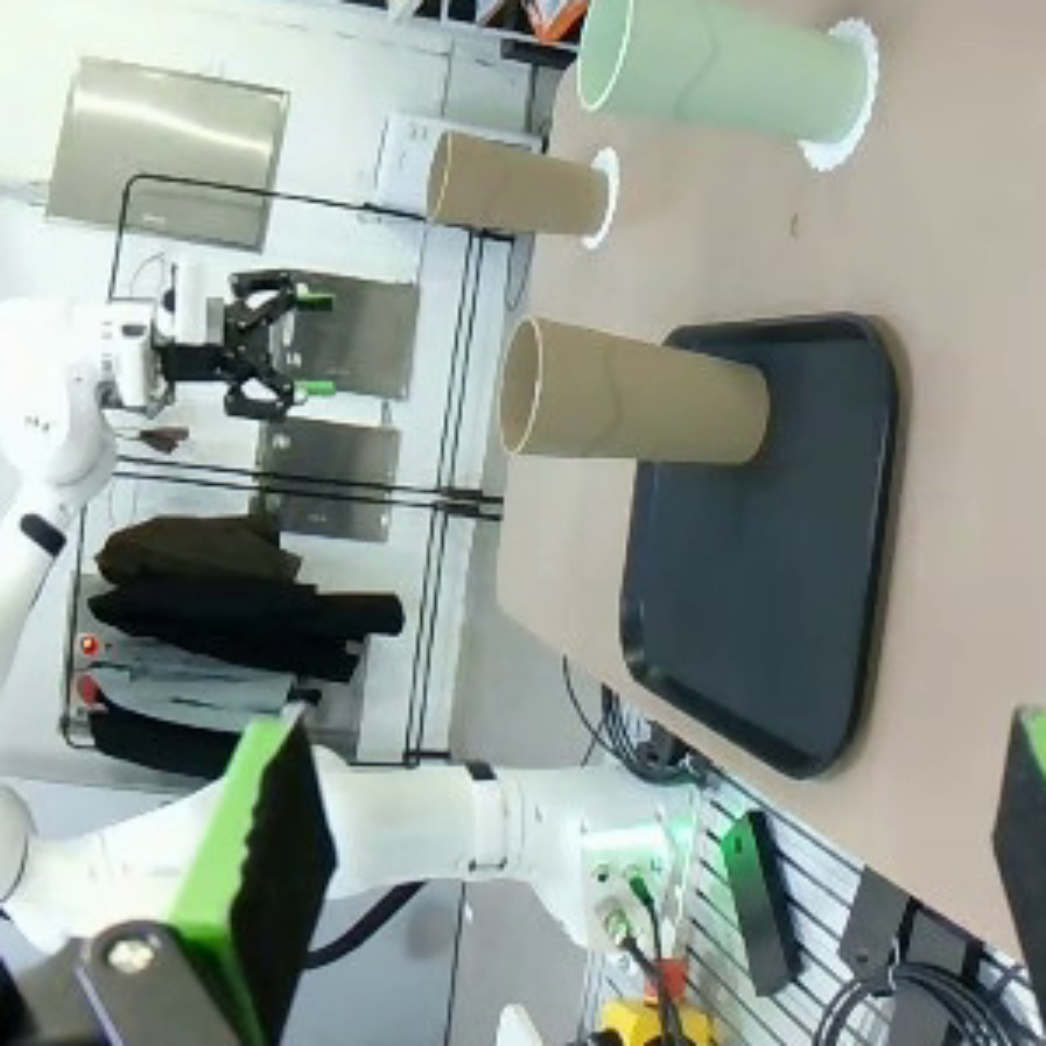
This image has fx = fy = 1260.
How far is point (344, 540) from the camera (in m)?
4.607
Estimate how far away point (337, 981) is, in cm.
440.0
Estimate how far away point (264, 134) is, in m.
4.483
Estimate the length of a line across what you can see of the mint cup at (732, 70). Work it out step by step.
Real size ~ 18.4 cm
Edges: (580, 36), (877, 103)
Size in the image = sqrt((877 - 580)**2 + (103 - 36)**2) = 304 px
